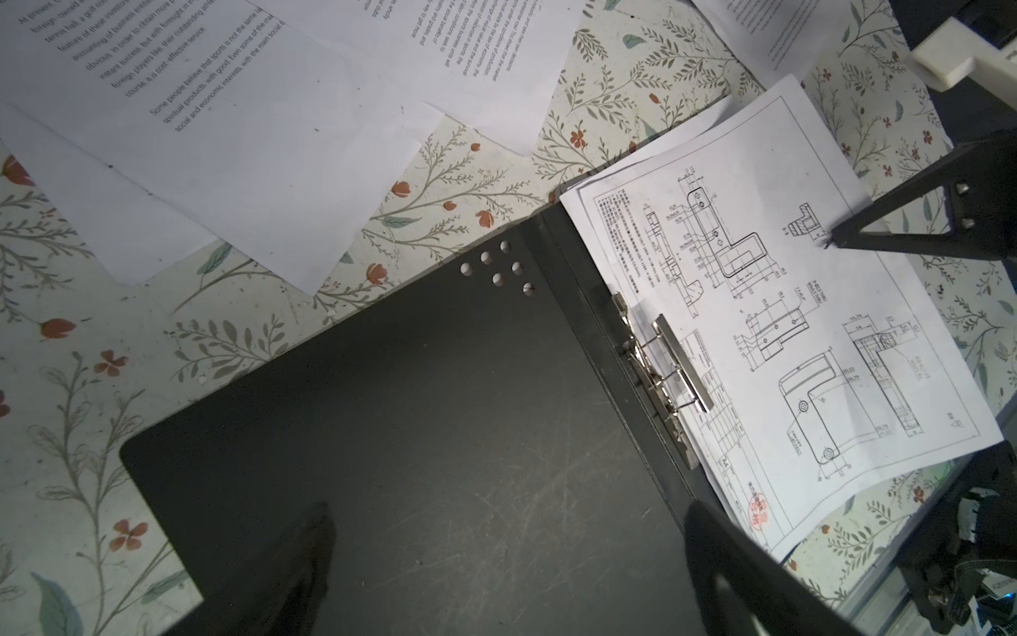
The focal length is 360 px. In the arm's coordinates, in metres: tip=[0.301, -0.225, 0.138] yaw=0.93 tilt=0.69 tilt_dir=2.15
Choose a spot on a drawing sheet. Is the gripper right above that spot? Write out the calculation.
Drawing sheet: at (813, 334)
Spot straight below the gripper: (448, 448)
Gap right in the picture ≈ 0.303 m
Gap up in the picture ≈ 0.074 m
Picture right, in the arm's axes = (cos(yaw), sin(yaw)) = (cos(0.93), sin(0.93)) = (0.598, 0.802)
Picture up, in the arm's axes = (-sin(yaw), cos(yaw)) = (-0.802, 0.598)
Move = gap right · picture right + gap up · picture up = 0.303 · (0.598, 0.802) + 0.074 · (-0.802, 0.598) = (0.122, 0.287) m
Goal = tip + move = (0.301, -0.225) + (0.122, 0.287) = (0.423, 0.062) m
Length of the move = √(0.122² + 0.287²) = 0.312 m
Lined up (within 0.02 m)? 0.312 ≥ 0.02, so no
